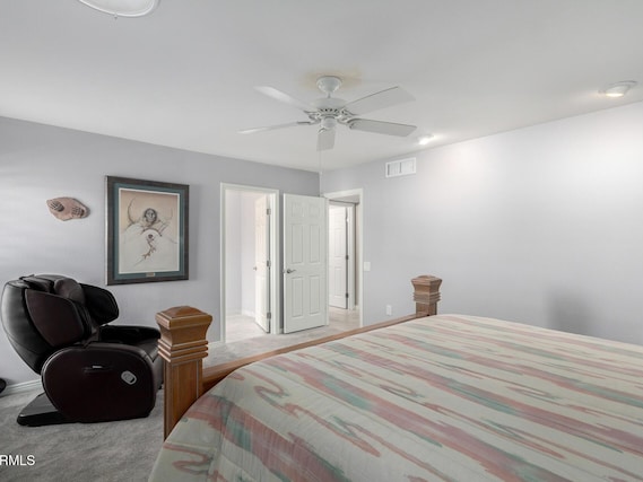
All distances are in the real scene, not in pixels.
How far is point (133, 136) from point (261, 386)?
3273 millimetres

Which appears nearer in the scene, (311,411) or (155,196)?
(311,411)

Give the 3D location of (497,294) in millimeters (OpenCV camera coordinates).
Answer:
(1818, 549, 3469)

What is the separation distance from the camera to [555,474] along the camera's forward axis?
758 millimetres

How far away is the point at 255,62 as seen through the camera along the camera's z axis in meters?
2.03

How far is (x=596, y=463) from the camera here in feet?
2.62

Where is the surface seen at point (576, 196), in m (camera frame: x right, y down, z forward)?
(2.26, -0.39, 2.99)

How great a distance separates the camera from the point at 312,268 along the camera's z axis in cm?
505

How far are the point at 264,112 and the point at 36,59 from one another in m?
1.49

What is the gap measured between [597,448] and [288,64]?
2.22 meters

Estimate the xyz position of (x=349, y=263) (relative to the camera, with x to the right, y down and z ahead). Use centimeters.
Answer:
(54, 44, 642)

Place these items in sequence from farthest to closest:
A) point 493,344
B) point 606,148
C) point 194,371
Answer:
point 606,148, point 493,344, point 194,371

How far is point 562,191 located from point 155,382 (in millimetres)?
3791

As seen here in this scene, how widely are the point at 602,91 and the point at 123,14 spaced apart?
3.15m

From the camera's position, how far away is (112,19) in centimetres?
162

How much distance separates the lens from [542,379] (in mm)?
1310

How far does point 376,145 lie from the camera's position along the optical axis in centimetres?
382

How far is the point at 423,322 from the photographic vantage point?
2.21 metres

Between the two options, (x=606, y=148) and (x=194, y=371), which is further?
(x=606, y=148)

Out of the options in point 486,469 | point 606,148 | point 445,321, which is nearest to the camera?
point 486,469

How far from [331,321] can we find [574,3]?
4741 millimetres

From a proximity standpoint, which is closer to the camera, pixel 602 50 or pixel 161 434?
pixel 602 50

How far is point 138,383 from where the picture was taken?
239 cm
